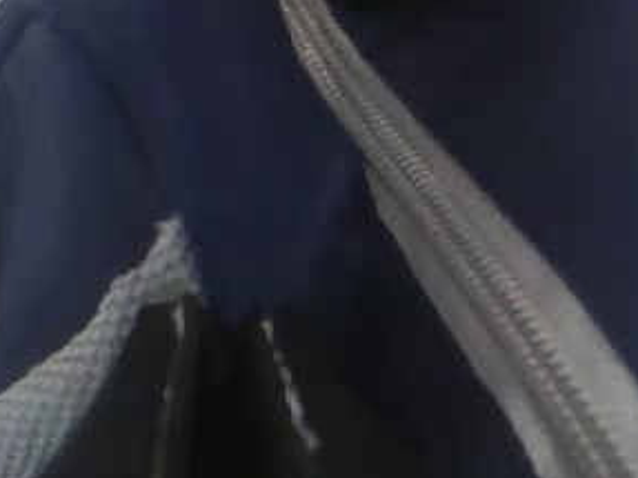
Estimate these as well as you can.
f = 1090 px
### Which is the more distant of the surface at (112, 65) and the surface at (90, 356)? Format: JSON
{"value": "surface at (112, 65)"}

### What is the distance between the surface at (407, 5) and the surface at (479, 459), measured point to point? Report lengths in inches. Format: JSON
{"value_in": 2.2}

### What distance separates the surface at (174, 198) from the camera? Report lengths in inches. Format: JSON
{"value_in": 4.9}

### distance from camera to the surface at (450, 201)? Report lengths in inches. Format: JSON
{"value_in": 4.7}

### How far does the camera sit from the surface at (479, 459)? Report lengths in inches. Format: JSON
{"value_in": 4.7}

